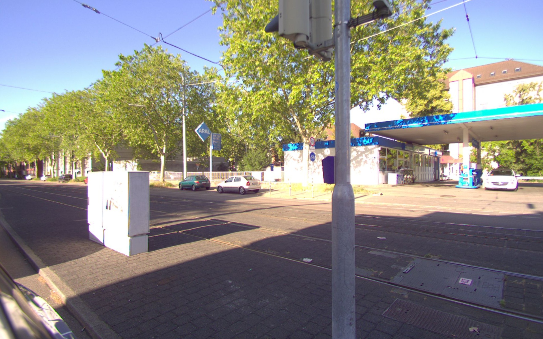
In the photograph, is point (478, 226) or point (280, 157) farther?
point (280, 157)

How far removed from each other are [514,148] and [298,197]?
43.6 m

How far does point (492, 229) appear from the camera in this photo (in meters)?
6.56

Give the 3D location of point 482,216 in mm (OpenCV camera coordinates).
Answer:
(7105, 1528, 9304)

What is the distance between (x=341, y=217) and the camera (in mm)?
8650

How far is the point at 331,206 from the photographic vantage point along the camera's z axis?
39.7 ft

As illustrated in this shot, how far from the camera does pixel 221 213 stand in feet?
31.9

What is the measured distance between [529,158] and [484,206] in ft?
113

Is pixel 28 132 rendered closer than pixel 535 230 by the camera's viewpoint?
No

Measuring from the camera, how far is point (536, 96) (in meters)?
42.1

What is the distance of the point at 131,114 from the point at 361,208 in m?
28.4

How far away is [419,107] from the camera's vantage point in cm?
4884

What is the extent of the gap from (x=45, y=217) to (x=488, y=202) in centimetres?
1819

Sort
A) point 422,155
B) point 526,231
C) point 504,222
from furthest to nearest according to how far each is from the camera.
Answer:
point 422,155 > point 504,222 > point 526,231

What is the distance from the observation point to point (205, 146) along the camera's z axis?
5618cm

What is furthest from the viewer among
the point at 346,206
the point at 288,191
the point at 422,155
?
the point at 422,155

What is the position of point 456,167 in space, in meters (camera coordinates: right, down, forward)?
(32.04, -0.10, 47.89)

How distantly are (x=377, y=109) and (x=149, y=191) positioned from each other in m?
19.0

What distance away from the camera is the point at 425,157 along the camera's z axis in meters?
34.8

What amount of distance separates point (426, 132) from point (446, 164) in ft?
102

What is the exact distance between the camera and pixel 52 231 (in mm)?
6940

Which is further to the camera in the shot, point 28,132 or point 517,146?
point 28,132

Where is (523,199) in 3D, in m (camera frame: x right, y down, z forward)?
(12.88, 1.49, 14.16)
